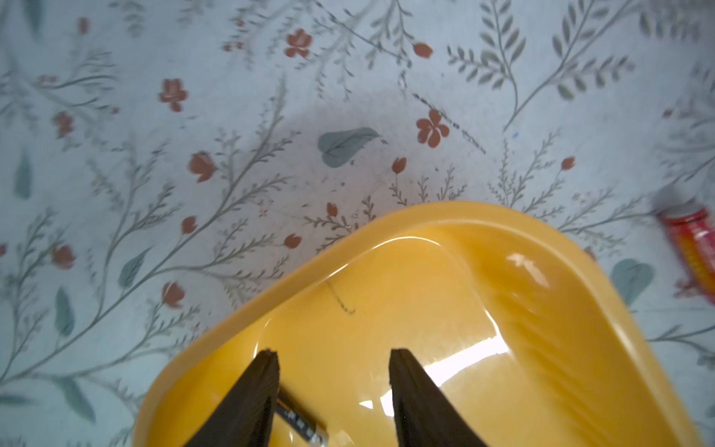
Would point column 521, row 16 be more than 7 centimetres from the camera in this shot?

Yes

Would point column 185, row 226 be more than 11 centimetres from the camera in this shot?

Yes

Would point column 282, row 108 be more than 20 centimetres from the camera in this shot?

No

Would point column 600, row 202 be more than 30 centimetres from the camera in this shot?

No

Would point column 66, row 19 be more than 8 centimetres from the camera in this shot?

Yes

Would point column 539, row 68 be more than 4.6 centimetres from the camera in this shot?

Yes

